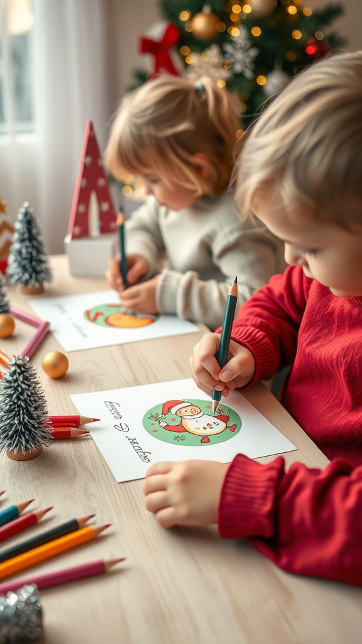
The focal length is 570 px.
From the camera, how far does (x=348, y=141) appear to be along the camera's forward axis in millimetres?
527

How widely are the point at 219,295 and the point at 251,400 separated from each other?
0.35 m

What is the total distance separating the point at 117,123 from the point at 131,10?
1.26 metres

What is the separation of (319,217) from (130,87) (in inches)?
66.4

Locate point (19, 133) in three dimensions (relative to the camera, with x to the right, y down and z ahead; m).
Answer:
(-0.61, -0.71, 2.16)

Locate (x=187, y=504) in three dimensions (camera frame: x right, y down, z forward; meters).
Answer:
(0.01, 0.16, 0.51)

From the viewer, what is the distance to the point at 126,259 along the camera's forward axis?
1.17 metres

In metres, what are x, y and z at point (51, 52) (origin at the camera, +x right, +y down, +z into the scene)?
(-0.46, -0.95, 2.02)

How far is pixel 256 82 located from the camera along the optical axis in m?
1.88

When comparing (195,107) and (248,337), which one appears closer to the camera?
(248,337)

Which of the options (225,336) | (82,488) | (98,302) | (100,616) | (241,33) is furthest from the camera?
(241,33)

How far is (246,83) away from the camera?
1785 millimetres

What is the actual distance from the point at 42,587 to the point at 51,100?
6.46 feet

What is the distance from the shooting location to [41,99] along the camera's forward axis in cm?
209

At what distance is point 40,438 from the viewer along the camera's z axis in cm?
61

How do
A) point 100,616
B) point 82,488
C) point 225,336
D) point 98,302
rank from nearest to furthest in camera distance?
point 100,616
point 82,488
point 225,336
point 98,302

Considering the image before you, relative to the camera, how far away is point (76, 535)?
495mm

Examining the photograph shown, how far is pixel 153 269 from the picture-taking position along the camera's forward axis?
1237 millimetres

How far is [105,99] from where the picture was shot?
2211 millimetres

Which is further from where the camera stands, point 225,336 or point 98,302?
point 98,302

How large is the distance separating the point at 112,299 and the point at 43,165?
1.28 meters

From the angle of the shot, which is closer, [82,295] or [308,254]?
[308,254]

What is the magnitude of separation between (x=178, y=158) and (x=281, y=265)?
1.11 feet
